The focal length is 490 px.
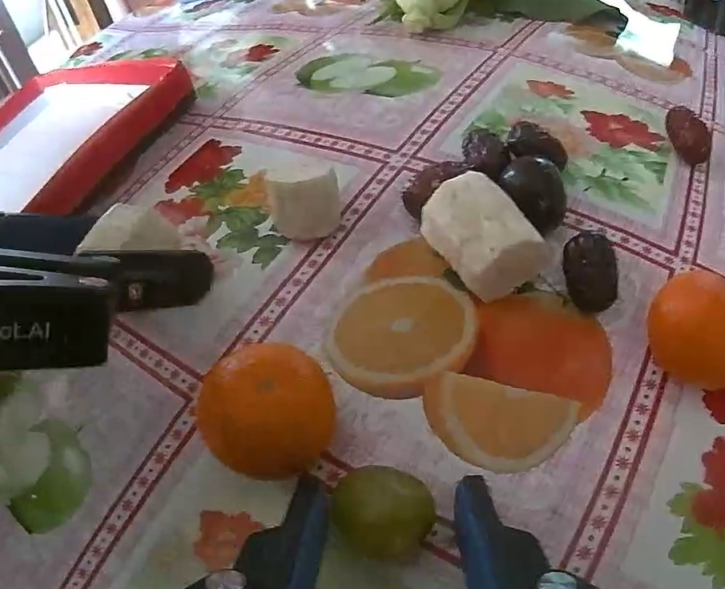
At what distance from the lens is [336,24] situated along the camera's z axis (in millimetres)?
316

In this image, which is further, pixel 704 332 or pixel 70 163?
pixel 70 163

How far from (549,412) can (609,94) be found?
18.7 centimetres

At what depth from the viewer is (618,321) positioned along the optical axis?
0.144 metres

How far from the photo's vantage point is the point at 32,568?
0.119 meters

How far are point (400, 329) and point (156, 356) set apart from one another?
0.086 m

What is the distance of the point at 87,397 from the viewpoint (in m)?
0.157

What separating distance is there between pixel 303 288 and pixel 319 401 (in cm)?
5.7

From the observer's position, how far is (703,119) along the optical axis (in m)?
0.208

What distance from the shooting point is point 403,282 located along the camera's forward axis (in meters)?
0.166

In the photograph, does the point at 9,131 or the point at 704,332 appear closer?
the point at 704,332

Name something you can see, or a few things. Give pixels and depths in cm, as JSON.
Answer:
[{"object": "glossy tablecloth", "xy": [549, 69], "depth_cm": 24.2}, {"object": "small green fruit", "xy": [380, 511], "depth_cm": 10.6}]

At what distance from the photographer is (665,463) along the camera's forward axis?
114 millimetres

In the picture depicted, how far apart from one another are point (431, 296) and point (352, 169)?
0.075 meters

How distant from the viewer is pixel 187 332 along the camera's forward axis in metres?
0.166

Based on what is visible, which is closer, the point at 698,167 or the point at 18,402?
the point at 18,402

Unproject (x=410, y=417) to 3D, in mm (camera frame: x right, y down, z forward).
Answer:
(14, 35, 136)

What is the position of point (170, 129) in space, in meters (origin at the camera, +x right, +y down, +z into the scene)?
(-0.111, -0.098, 0.260)
